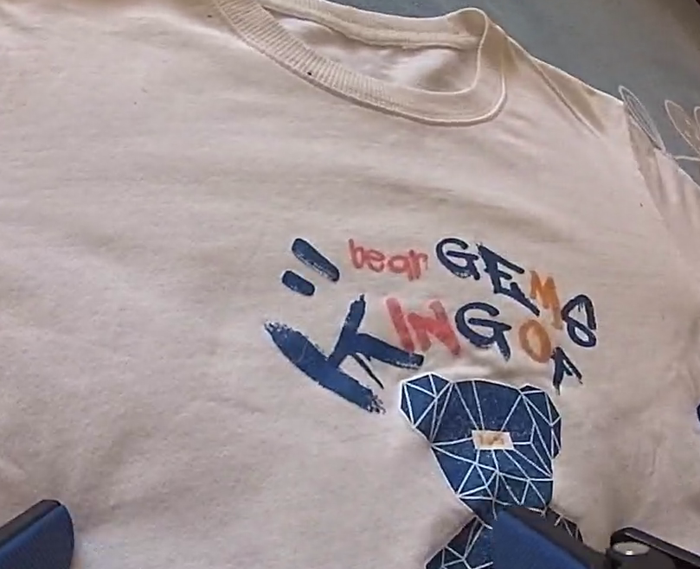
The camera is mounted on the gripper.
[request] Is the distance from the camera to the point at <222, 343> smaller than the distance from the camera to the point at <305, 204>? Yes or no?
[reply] Yes.
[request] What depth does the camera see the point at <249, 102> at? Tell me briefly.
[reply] The depth is 9.0 in.
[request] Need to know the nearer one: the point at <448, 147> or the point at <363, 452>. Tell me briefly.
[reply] It's the point at <363, 452>.
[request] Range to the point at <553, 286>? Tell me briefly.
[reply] It's 10.3 in away.
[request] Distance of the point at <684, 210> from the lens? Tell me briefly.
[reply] I'd estimate 15.0 in.
